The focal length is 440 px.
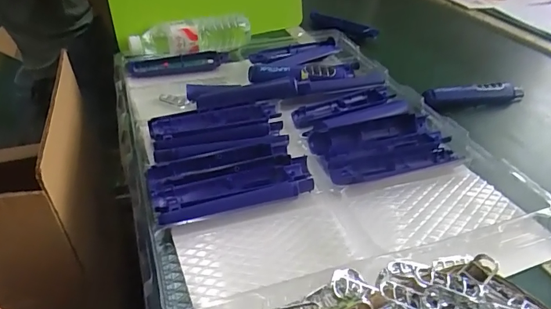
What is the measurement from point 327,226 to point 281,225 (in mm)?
49

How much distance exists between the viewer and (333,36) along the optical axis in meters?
0.830

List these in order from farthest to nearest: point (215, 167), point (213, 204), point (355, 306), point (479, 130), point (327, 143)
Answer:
point (479, 130), point (327, 143), point (215, 167), point (213, 204), point (355, 306)

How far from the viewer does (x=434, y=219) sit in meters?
0.469

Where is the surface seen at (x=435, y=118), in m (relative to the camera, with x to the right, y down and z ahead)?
(0.228, -0.051, 0.626)

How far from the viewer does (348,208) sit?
48.3 centimetres

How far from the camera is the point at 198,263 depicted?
42.4cm

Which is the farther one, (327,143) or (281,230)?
(327,143)

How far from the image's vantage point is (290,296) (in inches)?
14.45

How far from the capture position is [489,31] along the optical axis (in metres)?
0.994

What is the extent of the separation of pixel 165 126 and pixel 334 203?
9.33 inches

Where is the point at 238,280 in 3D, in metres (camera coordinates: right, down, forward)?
(-0.034, 0.118, 0.412)

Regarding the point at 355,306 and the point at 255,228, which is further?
the point at 255,228

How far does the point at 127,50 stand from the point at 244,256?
51.3 centimetres

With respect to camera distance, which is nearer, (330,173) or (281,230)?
(281,230)

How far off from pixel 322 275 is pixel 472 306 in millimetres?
120

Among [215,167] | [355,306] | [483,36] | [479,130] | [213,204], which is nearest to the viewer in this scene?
[355,306]

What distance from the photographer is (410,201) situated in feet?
1.607

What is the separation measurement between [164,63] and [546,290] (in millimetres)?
634

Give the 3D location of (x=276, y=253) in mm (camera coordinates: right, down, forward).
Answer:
(1, 98, 437)

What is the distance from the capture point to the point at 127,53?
77.3 cm

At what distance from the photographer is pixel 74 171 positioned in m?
1.215

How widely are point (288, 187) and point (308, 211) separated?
0.038 meters
